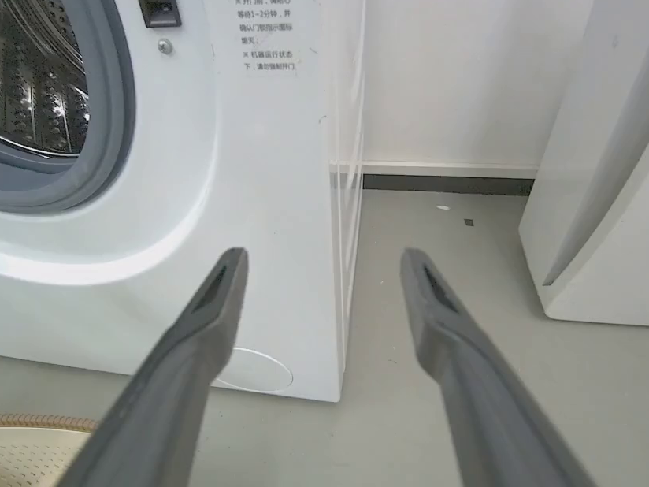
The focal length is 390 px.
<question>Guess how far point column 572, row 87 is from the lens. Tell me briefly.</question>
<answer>I'd estimate 515 mm.</answer>
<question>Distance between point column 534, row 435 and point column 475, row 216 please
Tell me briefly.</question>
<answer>About 804 mm, straight-line.</answer>
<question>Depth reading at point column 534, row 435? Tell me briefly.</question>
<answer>Close to 62 mm.</answer>
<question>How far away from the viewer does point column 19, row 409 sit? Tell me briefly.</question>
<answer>547 mm, roughly.</answer>
